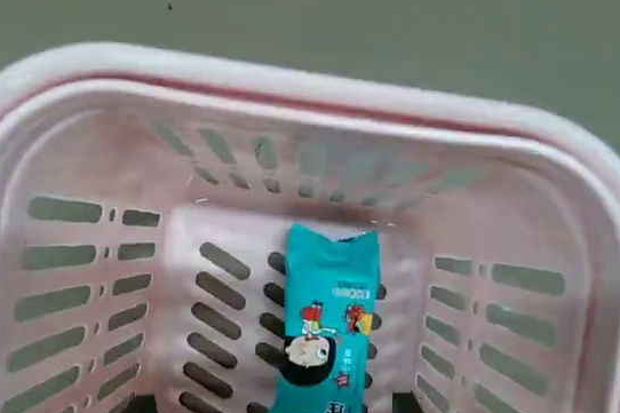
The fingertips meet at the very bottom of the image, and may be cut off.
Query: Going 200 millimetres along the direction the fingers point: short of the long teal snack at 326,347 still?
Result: No.
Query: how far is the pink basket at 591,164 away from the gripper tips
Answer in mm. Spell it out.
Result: One hundred twenty millimetres.
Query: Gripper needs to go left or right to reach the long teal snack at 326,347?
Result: Right.
